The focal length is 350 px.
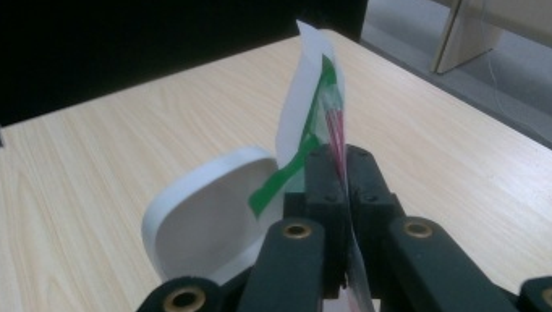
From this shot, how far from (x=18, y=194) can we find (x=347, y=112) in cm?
38.1

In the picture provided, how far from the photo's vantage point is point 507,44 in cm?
204.4

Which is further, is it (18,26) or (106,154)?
(18,26)

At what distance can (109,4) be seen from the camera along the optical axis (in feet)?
2.227

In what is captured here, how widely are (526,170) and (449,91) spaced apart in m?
1.439

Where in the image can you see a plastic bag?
(308, 107)

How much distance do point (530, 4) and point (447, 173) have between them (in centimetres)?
139.3

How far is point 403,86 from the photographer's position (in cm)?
52.1

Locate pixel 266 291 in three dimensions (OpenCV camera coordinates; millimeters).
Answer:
(-1, 21, 55)

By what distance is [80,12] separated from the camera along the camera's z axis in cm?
65.3

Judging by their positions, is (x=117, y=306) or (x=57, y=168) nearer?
(x=117, y=306)

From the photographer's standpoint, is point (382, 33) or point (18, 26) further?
point (382, 33)

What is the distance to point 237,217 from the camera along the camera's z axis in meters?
0.178

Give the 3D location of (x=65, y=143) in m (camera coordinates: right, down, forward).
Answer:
(-0.243, -0.015, 0.425)

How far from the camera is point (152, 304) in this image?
0.057 metres

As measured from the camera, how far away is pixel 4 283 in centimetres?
30.6

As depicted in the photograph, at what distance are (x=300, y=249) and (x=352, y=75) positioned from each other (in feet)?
1.672

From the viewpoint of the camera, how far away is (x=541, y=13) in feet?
4.289
